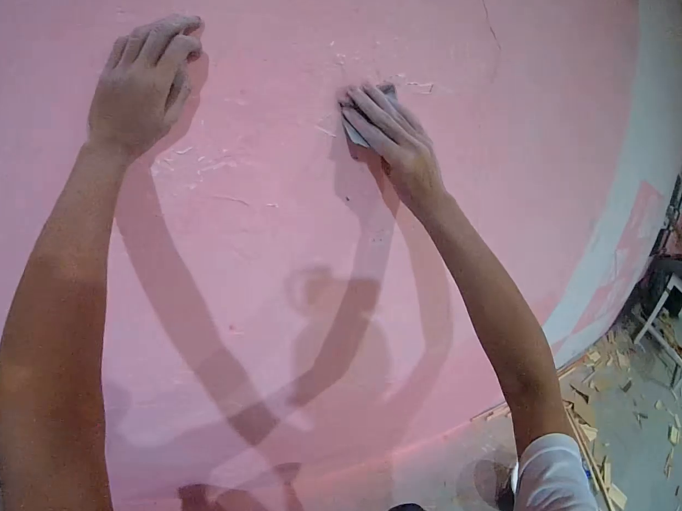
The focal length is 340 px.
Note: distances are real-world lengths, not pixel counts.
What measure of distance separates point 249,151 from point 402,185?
188 millimetres

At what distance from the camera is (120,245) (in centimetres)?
36.2

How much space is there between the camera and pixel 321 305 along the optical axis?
22.26 inches

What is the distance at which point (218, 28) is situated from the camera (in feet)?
1.00

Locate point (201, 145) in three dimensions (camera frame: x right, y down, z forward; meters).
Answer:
(-0.155, -0.128, 0.347)

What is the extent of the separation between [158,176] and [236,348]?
332 mm

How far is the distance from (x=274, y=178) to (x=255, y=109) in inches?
3.66

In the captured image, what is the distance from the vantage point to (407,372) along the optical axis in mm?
875

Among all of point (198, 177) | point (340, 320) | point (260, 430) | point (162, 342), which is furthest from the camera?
point (260, 430)

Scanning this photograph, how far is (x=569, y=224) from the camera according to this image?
2299 millimetres

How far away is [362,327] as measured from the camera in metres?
0.65

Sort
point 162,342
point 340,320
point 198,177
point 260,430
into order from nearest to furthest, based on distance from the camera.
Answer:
point 198,177 → point 162,342 → point 340,320 → point 260,430

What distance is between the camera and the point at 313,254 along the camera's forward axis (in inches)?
19.62

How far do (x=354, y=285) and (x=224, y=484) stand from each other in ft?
3.08

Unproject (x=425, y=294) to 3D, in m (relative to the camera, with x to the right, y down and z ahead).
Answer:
(0.177, 0.079, 0.681)

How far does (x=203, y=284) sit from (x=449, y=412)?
1.24 m

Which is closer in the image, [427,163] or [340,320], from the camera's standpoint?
[427,163]

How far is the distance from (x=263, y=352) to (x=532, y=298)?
286.0 centimetres

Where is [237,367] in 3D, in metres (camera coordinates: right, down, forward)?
(-0.186, 0.210, 0.578)

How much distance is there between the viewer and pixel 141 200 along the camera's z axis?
34.5cm

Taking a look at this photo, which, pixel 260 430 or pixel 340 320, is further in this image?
pixel 260 430

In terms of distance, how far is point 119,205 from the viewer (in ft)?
1.10

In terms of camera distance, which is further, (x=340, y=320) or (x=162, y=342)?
(x=340, y=320)
